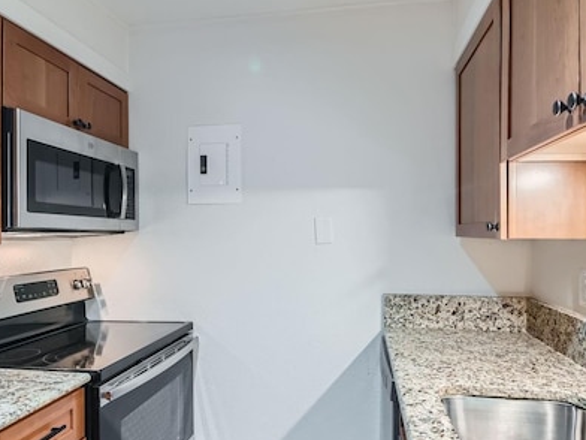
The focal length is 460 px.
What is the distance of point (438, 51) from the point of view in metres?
2.03

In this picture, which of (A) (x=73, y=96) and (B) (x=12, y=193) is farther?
(A) (x=73, y=96)

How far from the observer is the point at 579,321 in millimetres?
1446

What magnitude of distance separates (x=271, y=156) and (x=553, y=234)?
4.00ft

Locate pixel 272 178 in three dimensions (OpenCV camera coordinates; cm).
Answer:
(-9, -19, 212)

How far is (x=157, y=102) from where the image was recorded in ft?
7.35

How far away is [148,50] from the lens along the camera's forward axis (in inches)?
88.7

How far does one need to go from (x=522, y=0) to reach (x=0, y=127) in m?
1.61

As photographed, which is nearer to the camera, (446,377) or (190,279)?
(446,377)

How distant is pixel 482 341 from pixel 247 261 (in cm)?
106

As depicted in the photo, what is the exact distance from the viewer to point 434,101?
2025 mm

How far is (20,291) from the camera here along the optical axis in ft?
6.08

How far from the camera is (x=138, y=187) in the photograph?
87.4 inches

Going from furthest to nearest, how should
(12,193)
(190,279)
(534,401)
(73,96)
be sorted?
(190,279) > (73,96) > (12,193) > (534,401)

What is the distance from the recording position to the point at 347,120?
6.83 feet

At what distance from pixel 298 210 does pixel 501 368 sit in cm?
107

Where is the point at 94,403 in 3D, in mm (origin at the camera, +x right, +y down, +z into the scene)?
(-632, 585, 1448)

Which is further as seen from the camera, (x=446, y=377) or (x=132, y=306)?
(x=132, y=306)

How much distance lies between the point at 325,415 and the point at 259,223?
3.05 feet

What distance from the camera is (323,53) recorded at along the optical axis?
2.11 meters

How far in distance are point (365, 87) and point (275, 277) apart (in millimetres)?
956

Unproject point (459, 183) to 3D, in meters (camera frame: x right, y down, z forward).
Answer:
(0.71, -0.15, 1.94)

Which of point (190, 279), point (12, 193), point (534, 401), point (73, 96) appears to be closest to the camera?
point (534, 401)
